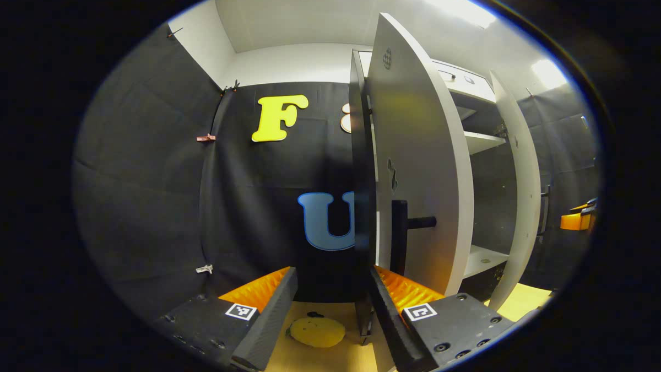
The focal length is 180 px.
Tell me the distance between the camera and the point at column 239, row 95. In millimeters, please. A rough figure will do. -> 793 mm
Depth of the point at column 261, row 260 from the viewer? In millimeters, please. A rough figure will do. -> 733 mm
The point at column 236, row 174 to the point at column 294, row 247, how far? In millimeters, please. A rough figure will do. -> 483 mm
